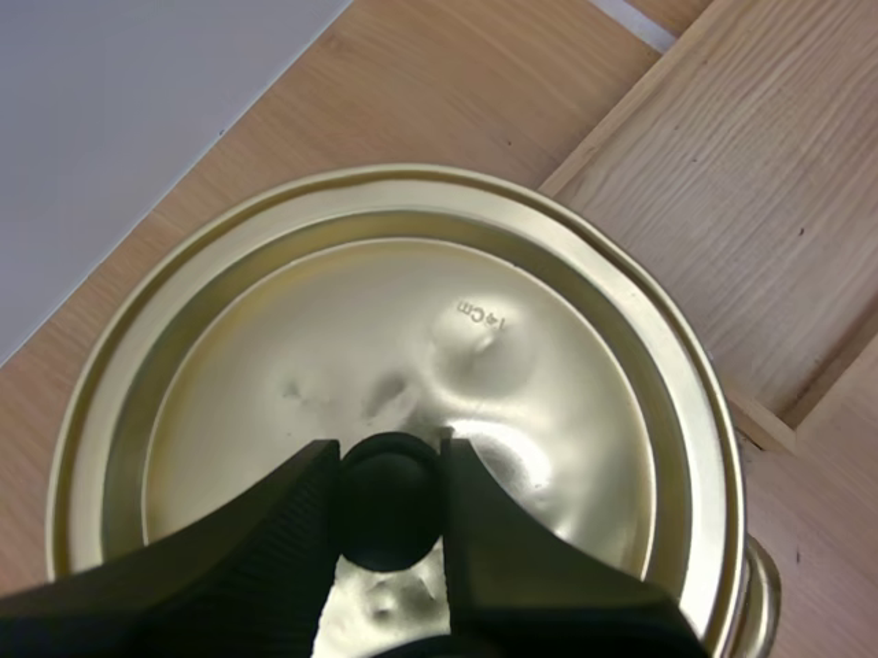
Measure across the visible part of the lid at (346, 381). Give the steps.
True size ~ 15.8 cm
Endpoints: (94, 353), (729, 424)
Size in the image = sqrt((729 - 94)**2 + (424 - 353)**2) = 639 px
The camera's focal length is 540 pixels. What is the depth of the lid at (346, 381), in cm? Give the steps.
Distance from the camera = focal length * true size / size in the image = 540 * 15.8 / 639 = 13.4 cm
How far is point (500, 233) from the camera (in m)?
0.140
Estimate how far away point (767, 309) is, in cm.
24.7
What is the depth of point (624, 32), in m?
0.277
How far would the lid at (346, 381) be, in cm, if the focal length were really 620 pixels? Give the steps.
Distance from the camera = focal length * true size / size in the image = 620 * 15.8 / 639 = 15.3 cm
